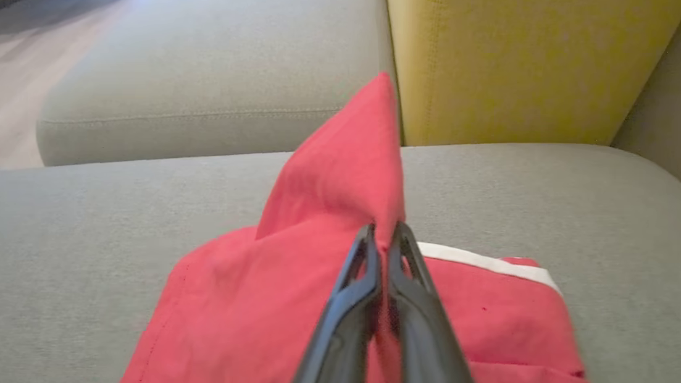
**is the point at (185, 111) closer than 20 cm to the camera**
nope

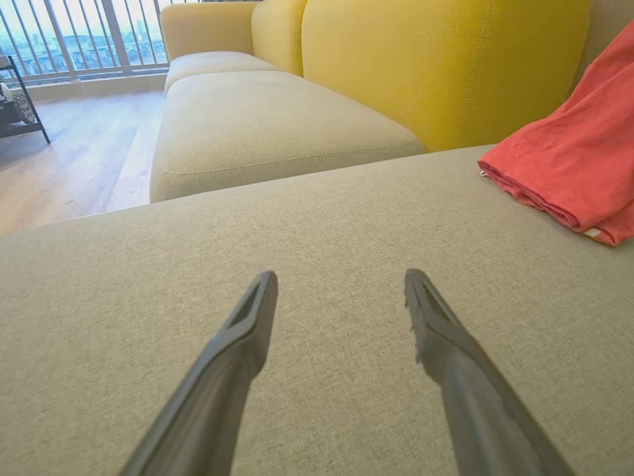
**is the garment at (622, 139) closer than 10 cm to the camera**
nope

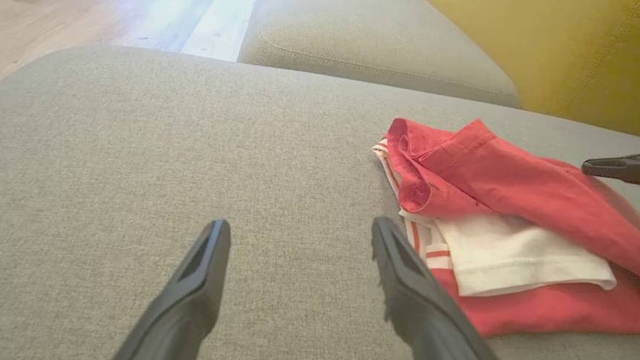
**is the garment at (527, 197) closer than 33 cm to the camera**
yep

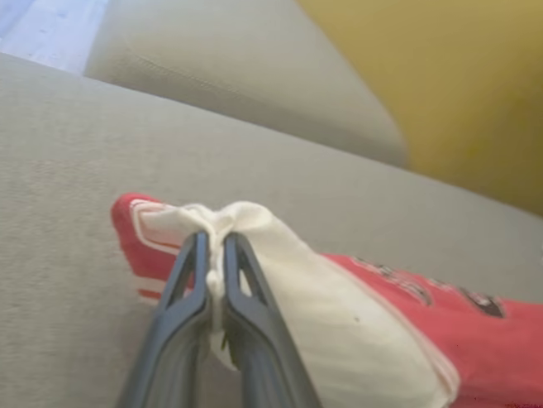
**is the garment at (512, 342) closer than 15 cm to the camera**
nope

